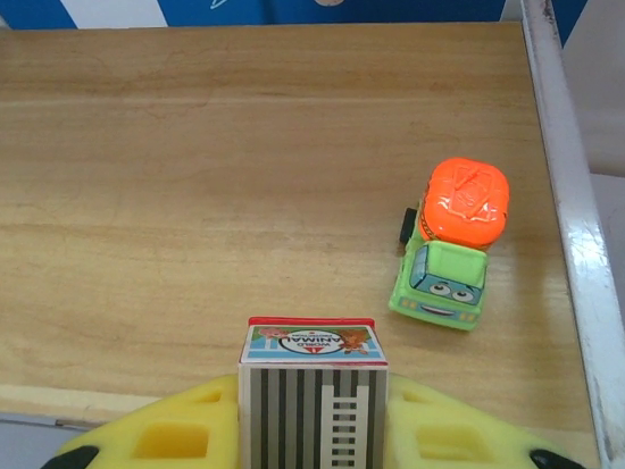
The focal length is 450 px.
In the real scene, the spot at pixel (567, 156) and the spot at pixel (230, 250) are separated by five inches, point to point.
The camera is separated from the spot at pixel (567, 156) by six inches.
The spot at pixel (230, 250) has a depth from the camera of seven inches.
